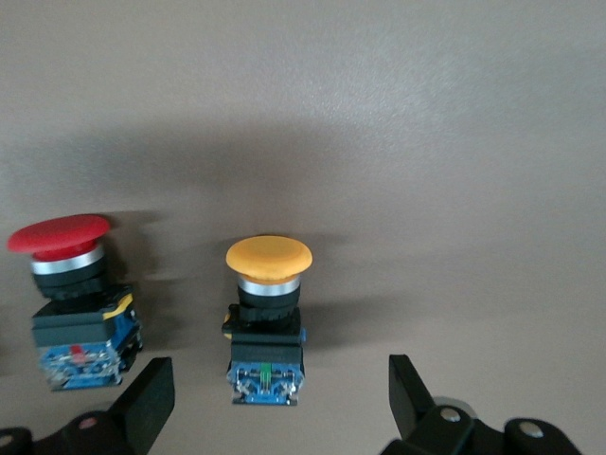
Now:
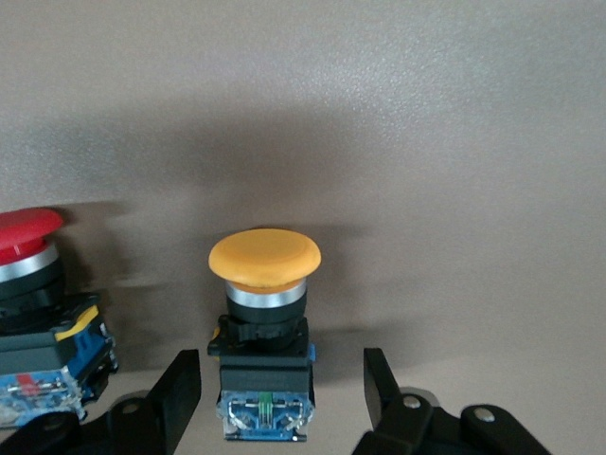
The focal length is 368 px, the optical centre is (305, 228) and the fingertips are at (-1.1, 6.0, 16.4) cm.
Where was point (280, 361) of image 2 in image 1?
[279, 339]
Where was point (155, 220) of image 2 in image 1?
[181, 226]
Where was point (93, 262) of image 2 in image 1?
[128, 259]
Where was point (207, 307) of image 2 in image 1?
[220, 297]
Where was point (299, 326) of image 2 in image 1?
[293, 313]
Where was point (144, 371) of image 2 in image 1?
[163, 350]
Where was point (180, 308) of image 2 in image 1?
[197, 298]
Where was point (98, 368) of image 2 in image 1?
[128, 346]
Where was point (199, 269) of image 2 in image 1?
[214, 266]
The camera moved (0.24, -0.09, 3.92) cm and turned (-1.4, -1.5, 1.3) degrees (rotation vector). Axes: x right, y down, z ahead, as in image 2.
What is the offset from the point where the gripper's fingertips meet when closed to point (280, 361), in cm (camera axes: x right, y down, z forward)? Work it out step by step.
Same point in image 1: (279, 339)
Lens distortion: small
With the camera's turn undone = (279, 339) rotated by (1.4, 1.5, -1.3) degrees = (291, 330)
Parallax in y = 330 - 361 = -31 px
Pixels from centre = 330 - 228 = 102 px
Depth = (focal length * move down - pixels from centre * move ahead) / parallax = (368 * (-0.09) - 102 * 3.92) / (-31) = (-33.12 - 399.84) / (-31) = -432.96 / (-31) = 14.0 cm
Right of the camera = (x - centre x) * depth / focal length = (280 - 305) * 14.0 / 368 = -1.0 cm
Down from the camera = (y - centre y) * depth / focal length = (361 - 228) * 14.0 / 368 = 5.1 cm
From the fingertips = (right, down, depth) - fingertips = (-1.0, 5.1, 14.0) - (-1.1, 6.0, 16.4) = (0.1, -0.9, -2.4) cm
Between the fingers? maybe
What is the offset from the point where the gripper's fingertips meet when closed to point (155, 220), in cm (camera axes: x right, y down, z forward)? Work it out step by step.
Same point in image 1: (181, 226)
Lens distortion: small
With the camera's turn undone = (181, 226) rotated by (1.4, 1.5, -1.3) degrees = (191, 220)
Parallax in x = 191 - 155 = 36 px
Pixels from centre = 191 - 305 = -114 px
Depth = (focal length * move right - pixels from centre * move ahead) / parallax = (368 * 0.24 - (-114) * 3.92) / 36 = (88.32 - (-446.88)) / 36 = 535.2 / 36 = 14.9 cm
Right of the camera = (x - centre x) * depth / focal length = (155 - 305) * 14.9 / 368 = -6.1 cm
Down from the camera = (y - centre y) * depth / focal length = (220 - 228) * 14.9 / 368 = -0.3 cm
From the fingertips = (right, down, depth) - fingertips = (-6.1, -0.3, 14.9) - (-1.1, 6.0, 16.4) = (-5.0, -6.3, -1.5) cm
Between the fingers? no
